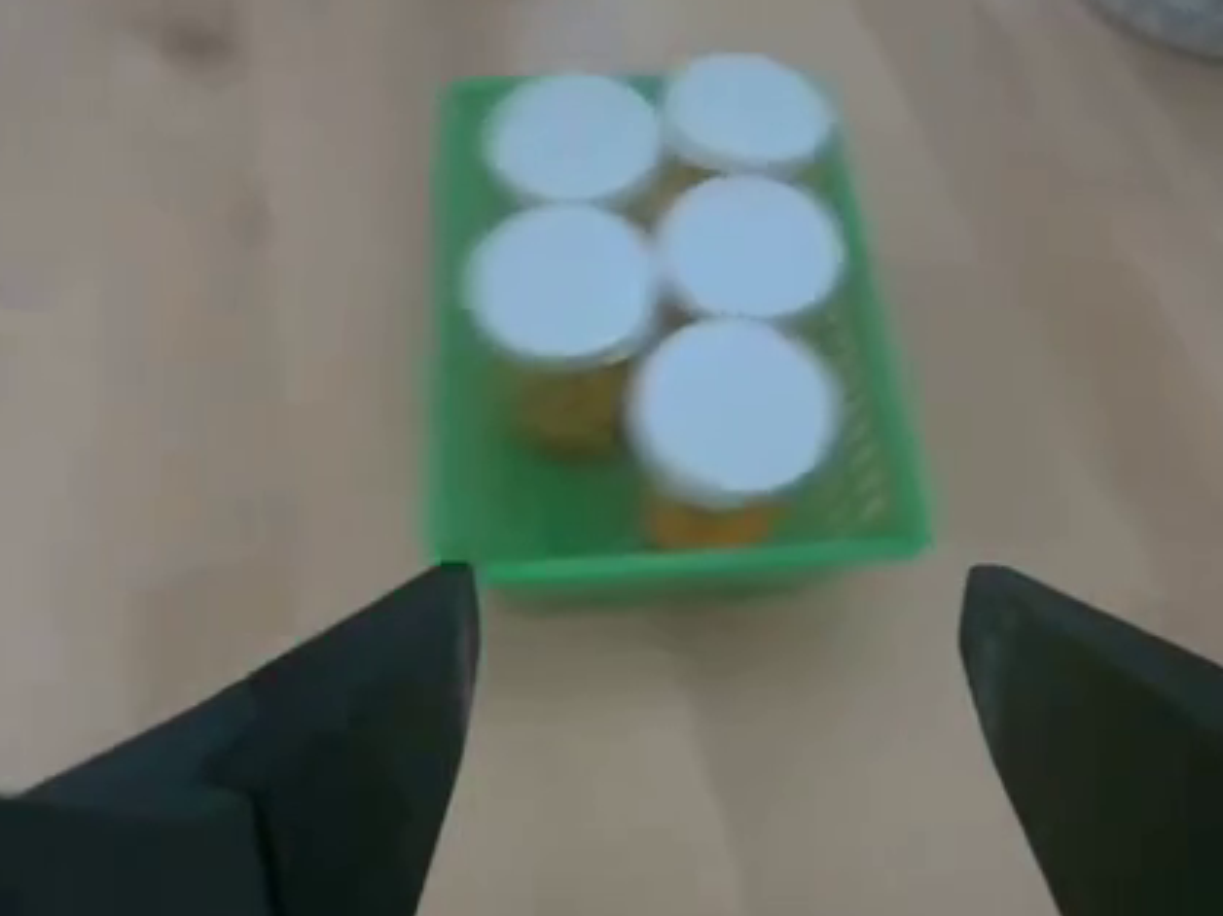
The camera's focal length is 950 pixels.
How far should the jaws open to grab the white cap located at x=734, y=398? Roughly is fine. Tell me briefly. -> Roughly 48 mm.
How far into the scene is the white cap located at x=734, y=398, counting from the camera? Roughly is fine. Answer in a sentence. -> It's about 216 mm away.
